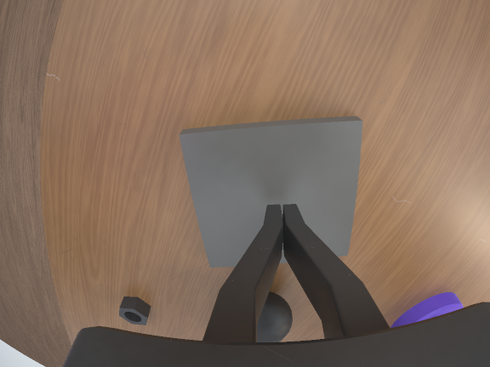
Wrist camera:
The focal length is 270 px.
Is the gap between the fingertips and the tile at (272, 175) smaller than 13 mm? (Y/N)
N
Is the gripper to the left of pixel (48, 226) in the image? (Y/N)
N
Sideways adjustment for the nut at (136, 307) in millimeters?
I'd say 114 mm left.
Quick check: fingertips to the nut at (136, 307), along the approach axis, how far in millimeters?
That'd be 13 mm.
